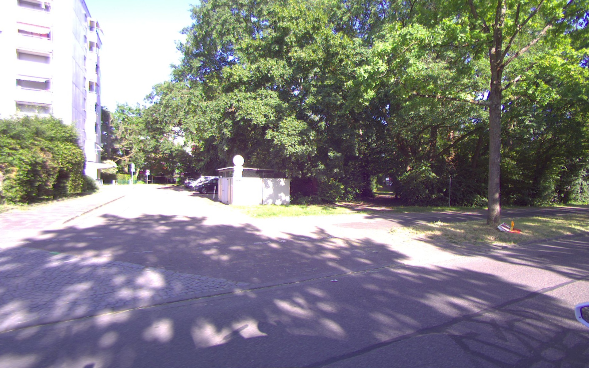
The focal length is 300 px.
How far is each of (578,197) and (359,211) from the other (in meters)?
32.0

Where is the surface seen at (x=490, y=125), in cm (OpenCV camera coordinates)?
(683, -205, 1063)

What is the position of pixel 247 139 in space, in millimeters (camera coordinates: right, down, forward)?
(-3492, -3155, 21318)

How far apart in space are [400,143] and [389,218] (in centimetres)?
1314

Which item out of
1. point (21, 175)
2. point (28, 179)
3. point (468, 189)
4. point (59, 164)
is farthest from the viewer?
point (468, 189)

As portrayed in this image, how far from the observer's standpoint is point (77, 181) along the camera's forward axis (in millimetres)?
18910

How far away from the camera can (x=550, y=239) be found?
947 centimetres

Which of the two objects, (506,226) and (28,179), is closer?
(506,226)

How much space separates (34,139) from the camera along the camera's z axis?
44.5 feet

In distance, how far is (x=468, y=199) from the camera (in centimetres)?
2322

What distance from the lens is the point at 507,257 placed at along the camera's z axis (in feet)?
22.1

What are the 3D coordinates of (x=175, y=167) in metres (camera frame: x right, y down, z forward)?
(-27.73, -4.13, 69.01)

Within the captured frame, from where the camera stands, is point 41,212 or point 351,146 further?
point 351,146

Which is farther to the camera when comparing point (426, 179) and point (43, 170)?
point (426, 179)

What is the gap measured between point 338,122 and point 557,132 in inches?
656

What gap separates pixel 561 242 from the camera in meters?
9.01

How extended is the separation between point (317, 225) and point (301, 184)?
13.1m

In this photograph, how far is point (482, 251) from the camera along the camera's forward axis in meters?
7.24

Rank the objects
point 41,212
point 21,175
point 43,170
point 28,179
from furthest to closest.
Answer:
point 43,170 → point 28,179 → point 21,175 → point 41,212

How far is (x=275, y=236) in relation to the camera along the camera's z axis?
26.8 ft

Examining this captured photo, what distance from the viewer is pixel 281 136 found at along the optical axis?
15.3 metres

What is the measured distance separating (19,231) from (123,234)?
8.52 feet

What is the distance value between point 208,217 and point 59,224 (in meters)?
4.23
